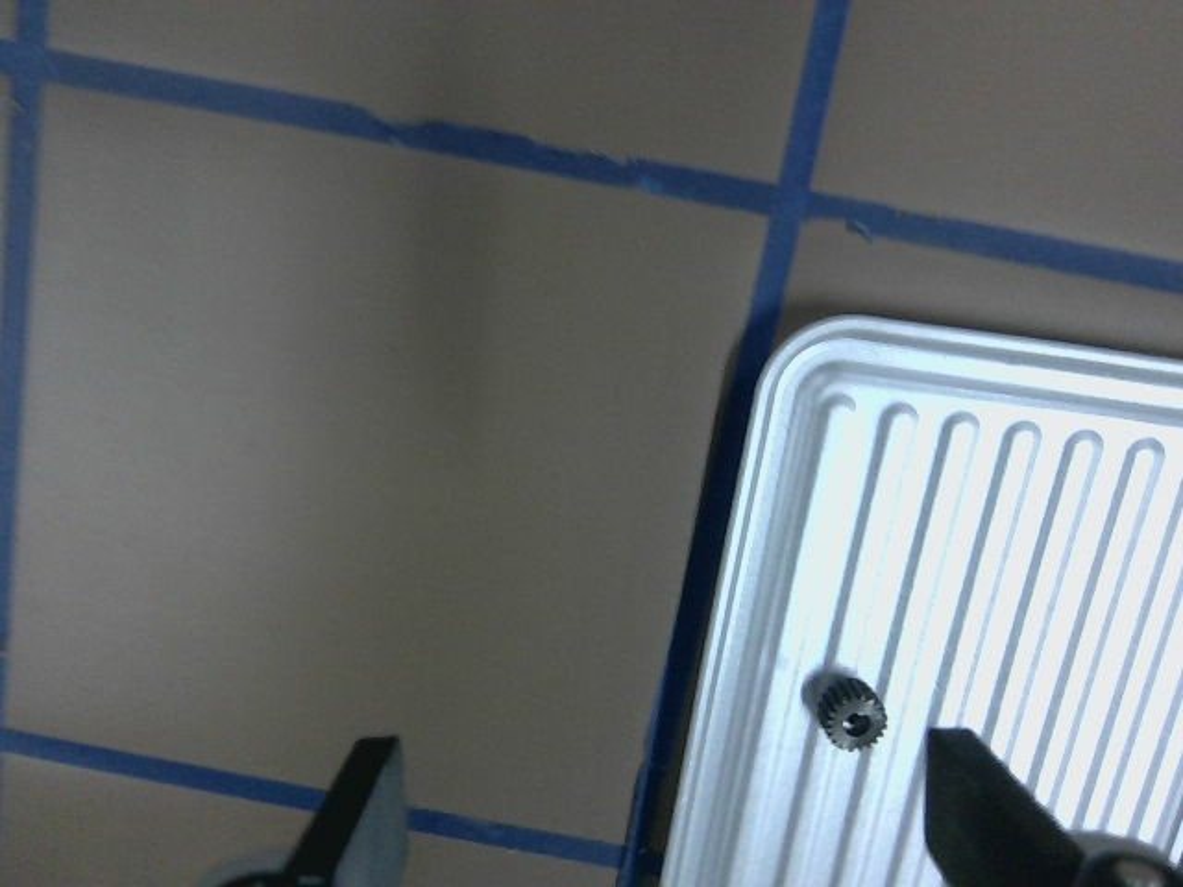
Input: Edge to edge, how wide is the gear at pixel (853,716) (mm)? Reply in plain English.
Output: The width of the gear at pixel (853,716) is 20 millimeters.
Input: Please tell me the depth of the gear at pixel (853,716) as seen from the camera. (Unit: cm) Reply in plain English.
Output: Measured from the camera, the gear at pixel (853,716) is 29.5 centimeters away.
